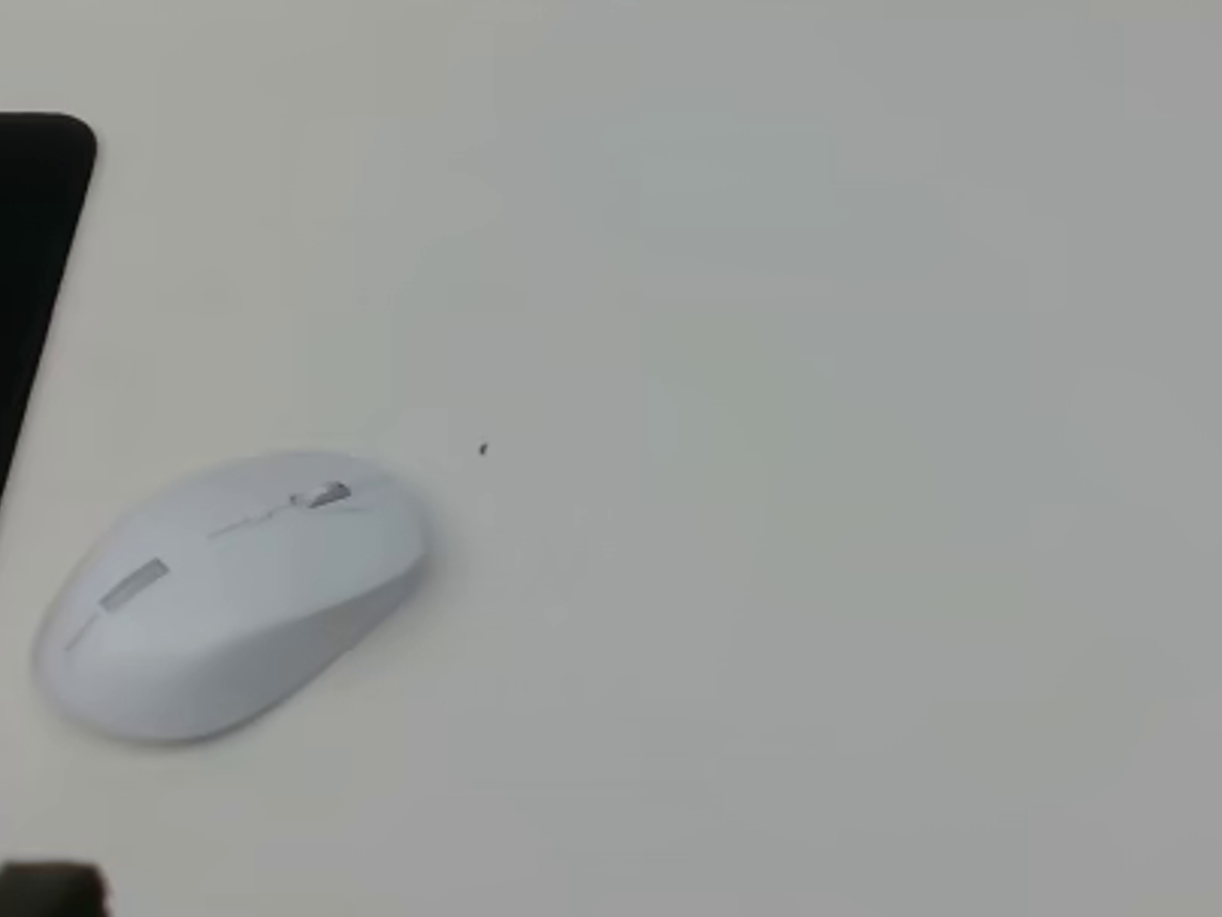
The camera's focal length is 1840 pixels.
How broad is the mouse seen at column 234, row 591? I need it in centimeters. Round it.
6

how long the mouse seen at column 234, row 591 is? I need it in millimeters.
98

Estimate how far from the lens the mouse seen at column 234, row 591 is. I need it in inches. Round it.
18

